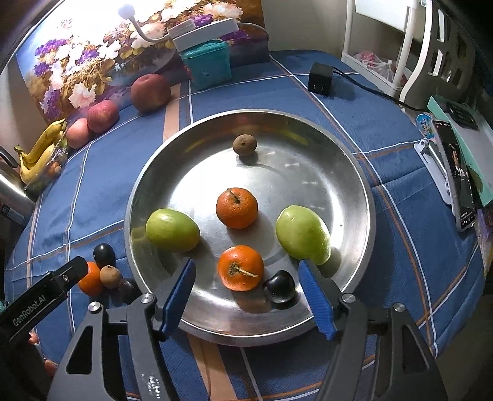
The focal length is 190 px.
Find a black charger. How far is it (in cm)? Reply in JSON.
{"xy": [320, 72], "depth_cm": 22.5}
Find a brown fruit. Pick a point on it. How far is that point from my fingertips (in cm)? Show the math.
Where the fingertips would meet: pixel (247, 264), depth ≈ 12.9 cm
Brown fruit: pixel (245, 144), depth ≈ 19.4 cm
Forward = object depth − fingertip depth = 19.4 − 12.9 = 6.5 cm
Right of the fingertips ≈ -0.1 cm
Down from the fingertips ≈ -10.9 cm
Straight-line distance = √(forward² + right² + down²) = √(6.5² + (-0.1)² + (-10.9)²) = 12.7 cm
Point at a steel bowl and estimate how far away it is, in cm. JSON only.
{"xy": [298, 163], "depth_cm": 20.0}
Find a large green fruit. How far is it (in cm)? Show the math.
Position in the image: (302, 233)
Opposite edges: (297, 259), (310, 209)
Size in the image = √((310 − 297)² + (259 − 209)²) = 52 px
Physical size ≈ 4.0 cm
Depth = focal length × physical size / size in the image = 190 × 4.0 / 52 = 14.6 cm
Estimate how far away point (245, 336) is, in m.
0.110
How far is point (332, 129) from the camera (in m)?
0.219
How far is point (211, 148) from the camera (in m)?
0.216
